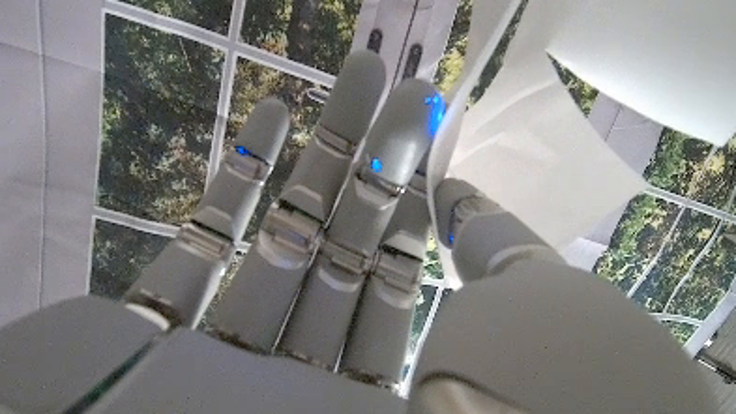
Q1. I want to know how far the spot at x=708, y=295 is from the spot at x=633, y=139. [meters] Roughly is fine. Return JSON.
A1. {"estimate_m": 0.43}

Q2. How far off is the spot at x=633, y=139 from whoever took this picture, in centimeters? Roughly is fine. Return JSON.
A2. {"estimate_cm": 62}

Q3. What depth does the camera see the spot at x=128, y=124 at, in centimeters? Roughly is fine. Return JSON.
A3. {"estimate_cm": 45}

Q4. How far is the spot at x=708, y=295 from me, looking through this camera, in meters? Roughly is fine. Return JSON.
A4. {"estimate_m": 0.82}

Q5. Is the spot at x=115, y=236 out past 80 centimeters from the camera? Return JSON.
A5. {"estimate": false}

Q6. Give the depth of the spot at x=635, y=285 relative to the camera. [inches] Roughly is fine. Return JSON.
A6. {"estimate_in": 29}

